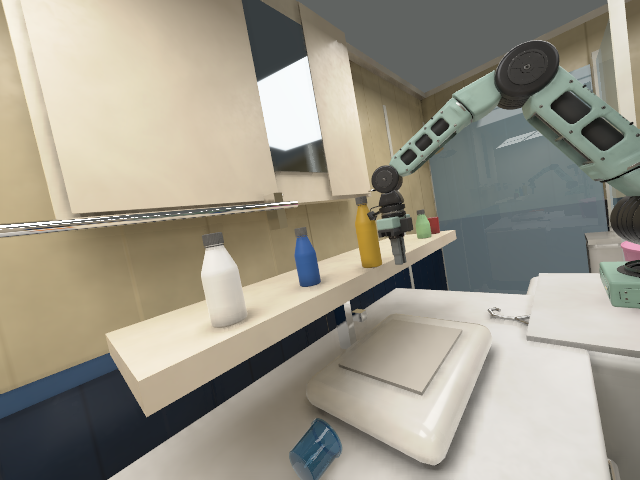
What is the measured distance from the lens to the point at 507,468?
0.526 m

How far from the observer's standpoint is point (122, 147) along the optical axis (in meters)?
0.733

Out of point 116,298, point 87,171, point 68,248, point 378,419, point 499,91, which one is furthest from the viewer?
point 116,298

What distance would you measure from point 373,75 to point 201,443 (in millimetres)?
2681

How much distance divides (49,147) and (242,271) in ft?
2.428

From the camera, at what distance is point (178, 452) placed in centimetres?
72.2

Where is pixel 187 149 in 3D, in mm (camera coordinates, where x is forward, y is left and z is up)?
(862, 453, 310)

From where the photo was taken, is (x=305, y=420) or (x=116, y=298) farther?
(x=116, y=298)

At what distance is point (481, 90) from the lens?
543 mm

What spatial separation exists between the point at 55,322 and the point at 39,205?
348 millimetres

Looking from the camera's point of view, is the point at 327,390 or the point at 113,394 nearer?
the point at 327,390

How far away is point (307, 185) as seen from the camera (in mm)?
1287

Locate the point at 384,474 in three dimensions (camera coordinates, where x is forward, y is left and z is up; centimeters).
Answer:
(55.9, -14.3, -52.0)

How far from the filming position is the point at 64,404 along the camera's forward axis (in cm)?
74.4

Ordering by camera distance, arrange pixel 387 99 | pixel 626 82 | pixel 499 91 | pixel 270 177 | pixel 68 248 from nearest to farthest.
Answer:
pixel 499 91, pixel 68 248, pixel 270 177, pixel 626 82, pixel 387 99

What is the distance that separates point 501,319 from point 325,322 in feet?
2.951

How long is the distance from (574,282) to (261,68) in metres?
1.912

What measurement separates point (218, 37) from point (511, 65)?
39.84 inches

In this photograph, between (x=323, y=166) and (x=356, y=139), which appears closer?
(x=323, y=166)

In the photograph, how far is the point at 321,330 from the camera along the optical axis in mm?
1520

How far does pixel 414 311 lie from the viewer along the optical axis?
1397mm

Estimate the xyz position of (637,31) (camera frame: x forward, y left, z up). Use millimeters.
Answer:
(1898, -2390, 1569)

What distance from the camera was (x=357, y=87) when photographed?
203.8 cm
